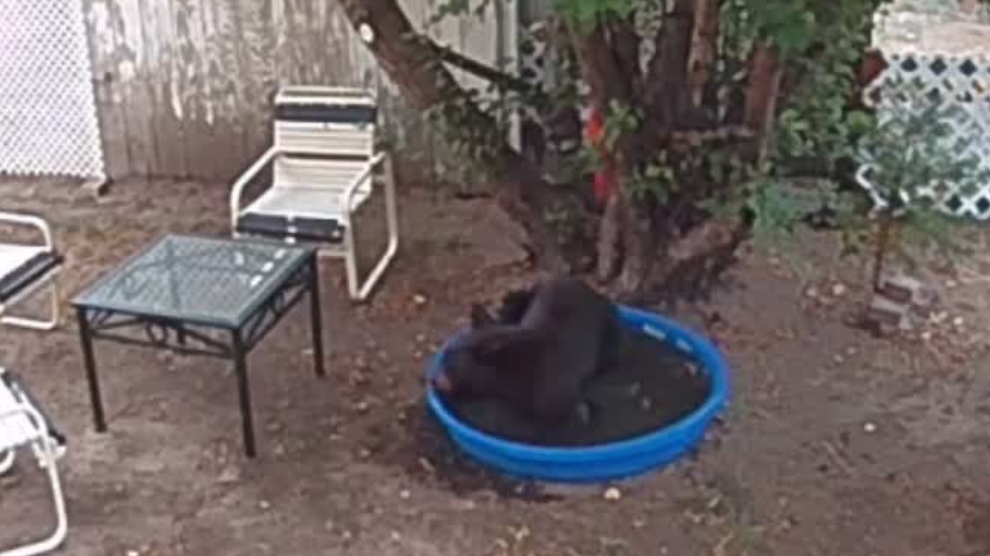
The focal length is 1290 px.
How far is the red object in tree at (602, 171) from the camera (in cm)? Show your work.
Opposite edges: (590, 106), (604, 202)
Physical span ≈ 35.1 cm
Span in pixels = √((604 − 590)² + (202 − 106)²) = 97 px
Depth = focal length × physical span / span in pixels = 1290 × 35.1 / 97 = 466.8 cm
